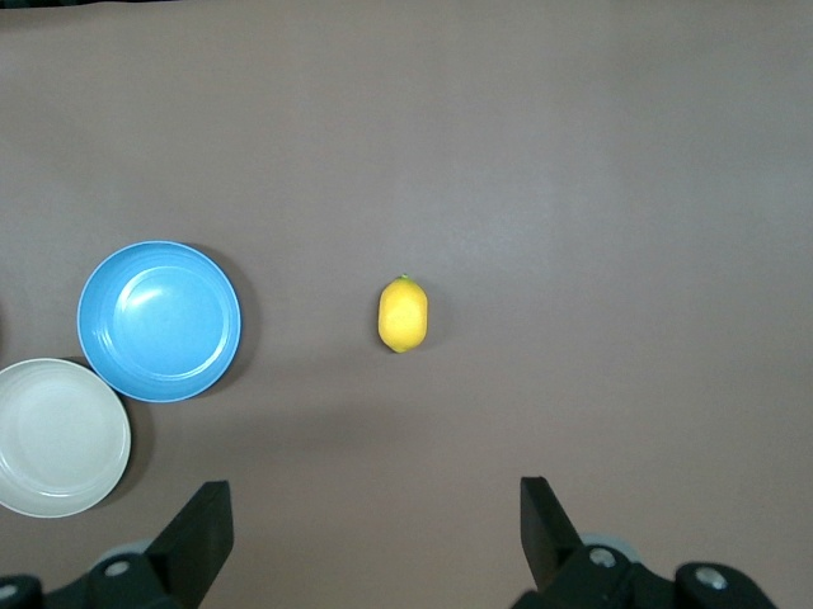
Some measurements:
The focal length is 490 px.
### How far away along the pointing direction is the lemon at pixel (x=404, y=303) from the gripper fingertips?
401 millimeters

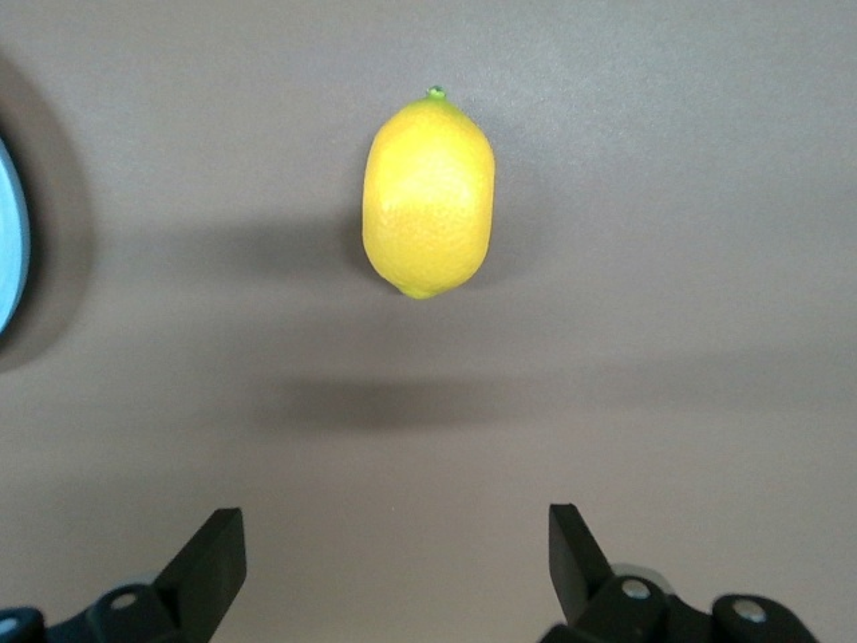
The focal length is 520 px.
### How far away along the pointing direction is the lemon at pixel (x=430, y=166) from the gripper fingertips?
54 millimeters

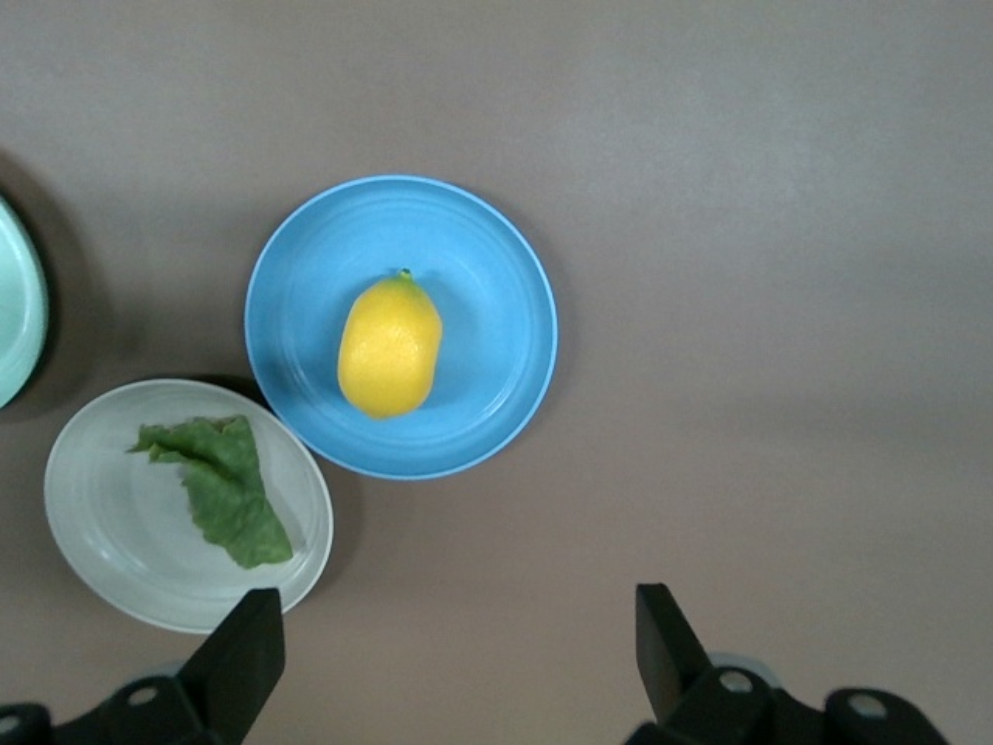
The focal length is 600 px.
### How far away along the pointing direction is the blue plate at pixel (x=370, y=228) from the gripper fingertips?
233 millimeters

